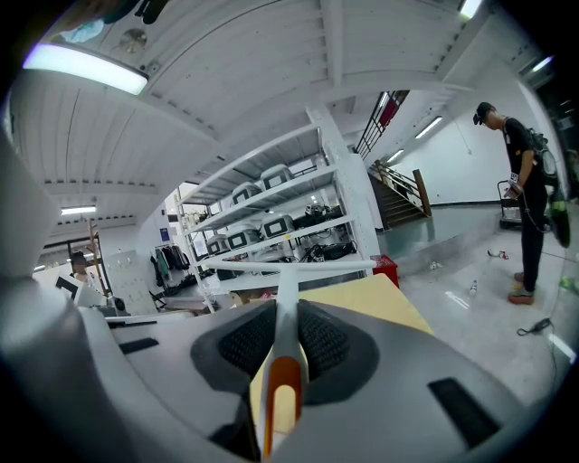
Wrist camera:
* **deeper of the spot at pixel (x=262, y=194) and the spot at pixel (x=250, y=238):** The spot at pixel (x=250, y=238)
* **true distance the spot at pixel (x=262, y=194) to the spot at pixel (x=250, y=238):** 0.51 m
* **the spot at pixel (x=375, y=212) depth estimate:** 3.15 m
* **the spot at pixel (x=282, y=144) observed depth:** 1.19 m
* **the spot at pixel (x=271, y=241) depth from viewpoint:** 1.23 m
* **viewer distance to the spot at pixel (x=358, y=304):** 0.43 m
